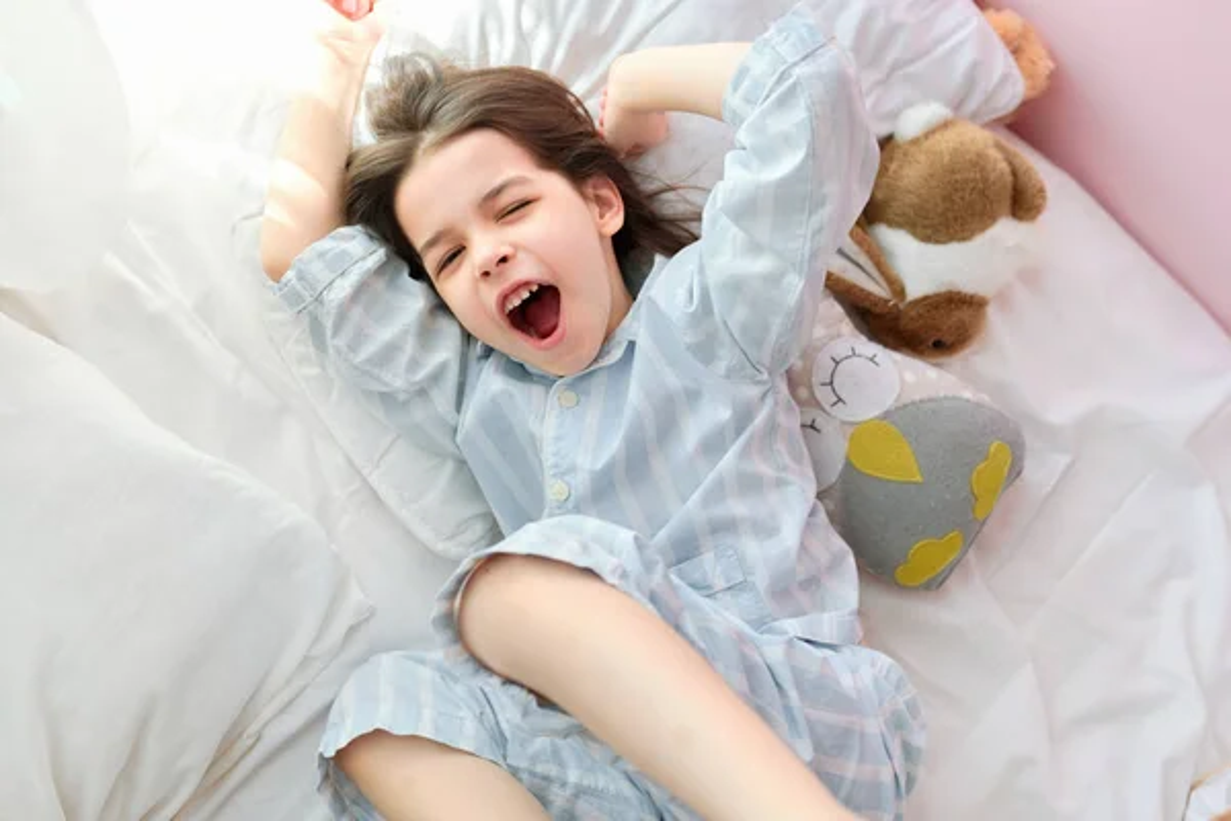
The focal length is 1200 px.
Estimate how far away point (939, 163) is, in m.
1.133
